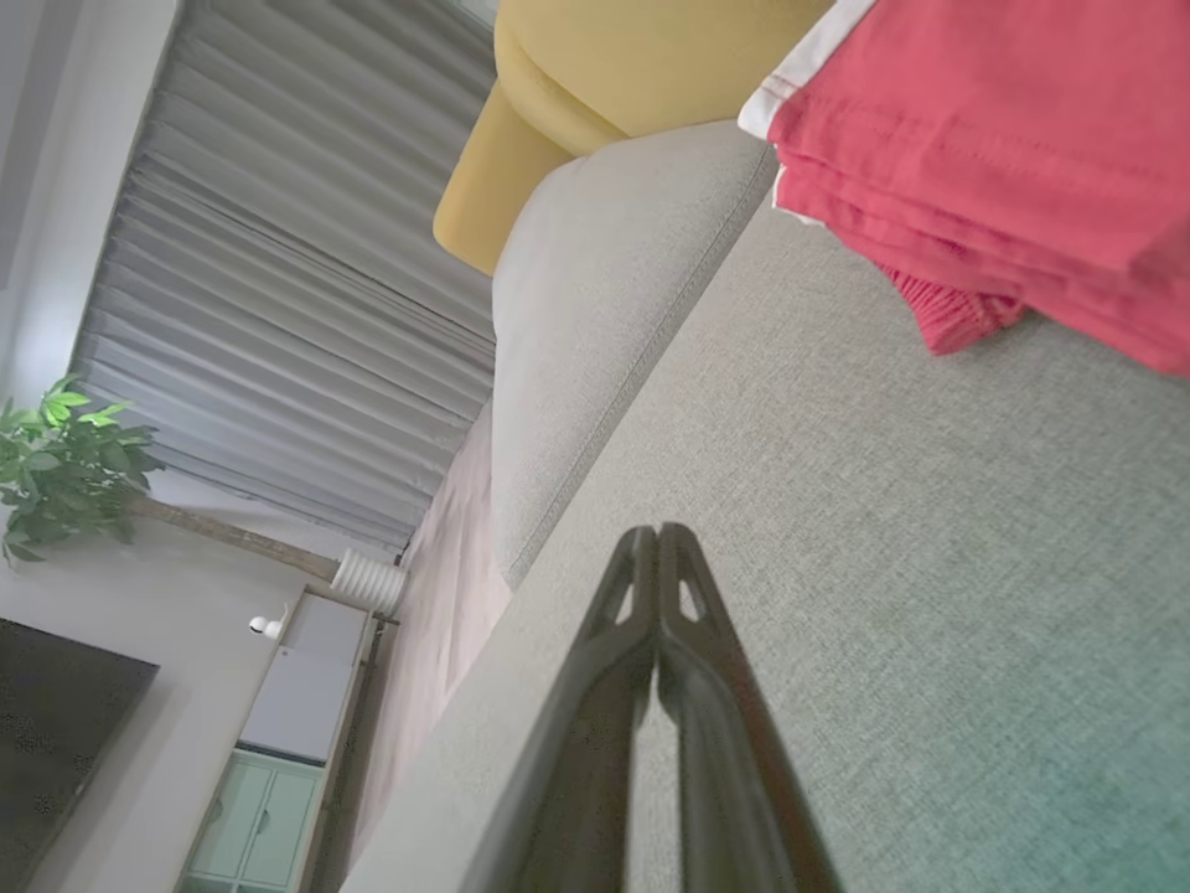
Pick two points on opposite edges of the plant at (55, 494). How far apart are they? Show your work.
True size ~ 76.3 cm
Edges: (25, 559), (97, 405)
Size in pixels = sqrt((97 - 25)**2 + (559 - 405)**2) = 170 px
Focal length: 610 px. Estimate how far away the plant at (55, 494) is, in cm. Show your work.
Depth = focal length * true size / size in pixels = 610 * 76.3 / 170 = 273.8 cm
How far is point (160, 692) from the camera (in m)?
2.473
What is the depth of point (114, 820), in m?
2.023
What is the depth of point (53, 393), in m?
2.797
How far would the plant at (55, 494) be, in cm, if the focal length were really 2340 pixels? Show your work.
Depth = focal length * true size / size in pixels = 2340 * 76.3 / 170 = 1050.2 cm
